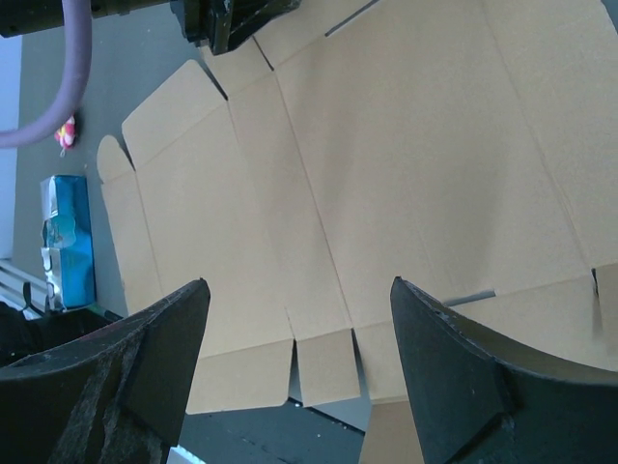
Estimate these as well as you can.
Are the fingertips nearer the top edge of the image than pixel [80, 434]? Yes.
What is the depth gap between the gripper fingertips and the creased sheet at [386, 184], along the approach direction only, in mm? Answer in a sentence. Along the tool axis, the creased sheet at [386, 184] sits beyond the tool tip by 155 millimetres.
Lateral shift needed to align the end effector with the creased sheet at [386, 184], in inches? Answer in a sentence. The left/right displacement of the creased sheet at [386, 184] relative to the tool tip is 2.7 inches to the right.
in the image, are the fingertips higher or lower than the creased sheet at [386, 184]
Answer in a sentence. In the image, the fingertips appear lower than the creased sheet at [386, 184].
